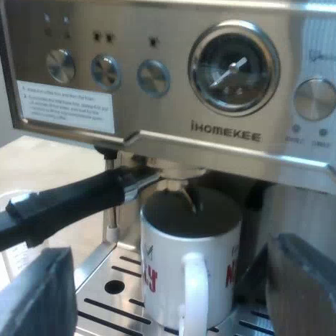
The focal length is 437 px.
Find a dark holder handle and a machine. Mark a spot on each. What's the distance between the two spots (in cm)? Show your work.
Dark holder handle: pixel (36, 214), depth: about 26.2 cm
Machine: pixel (166, 127), depth: about 25.1 cm
Difference in the image plane: about 9.2 cm
Depth difference = 26.2 - 25.1 = 1.1 cm
Total distance = sqrt(difference in the image plane^2 + depth difference^2) = sqrt(9.2^2 + 1.1^2) = 9.3 cm
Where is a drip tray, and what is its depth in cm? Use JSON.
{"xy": [101, 275], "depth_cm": 41.7}
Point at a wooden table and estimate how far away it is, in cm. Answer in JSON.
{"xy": [8, 163], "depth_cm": 73.5}
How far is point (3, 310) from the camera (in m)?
0.088
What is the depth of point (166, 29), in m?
0.226
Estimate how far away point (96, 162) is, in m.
0.737
